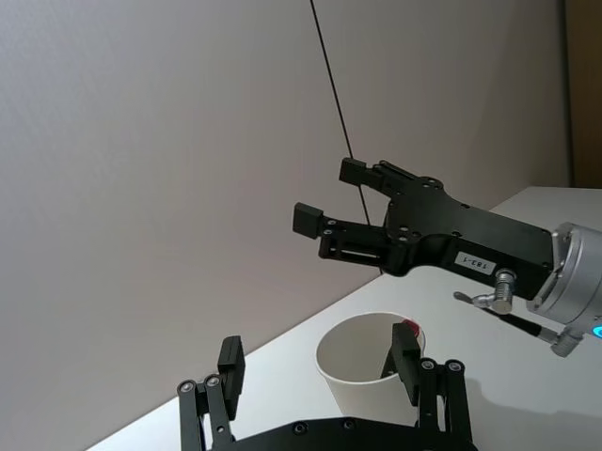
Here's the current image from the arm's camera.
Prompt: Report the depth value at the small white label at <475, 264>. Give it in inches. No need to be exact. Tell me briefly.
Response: It's 9 inches away.

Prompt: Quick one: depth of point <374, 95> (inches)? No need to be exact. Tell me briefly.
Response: Close to 22 inches.

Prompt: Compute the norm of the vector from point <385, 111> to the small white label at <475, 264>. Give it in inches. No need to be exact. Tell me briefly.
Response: It's about 16 inches.

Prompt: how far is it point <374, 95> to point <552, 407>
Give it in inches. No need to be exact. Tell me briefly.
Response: That's roughly 17 inches.

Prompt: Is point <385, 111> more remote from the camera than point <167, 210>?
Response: Yes.

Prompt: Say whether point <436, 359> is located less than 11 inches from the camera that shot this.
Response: No.

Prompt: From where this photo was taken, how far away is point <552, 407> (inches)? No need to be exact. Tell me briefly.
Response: 12 inches from the camera.

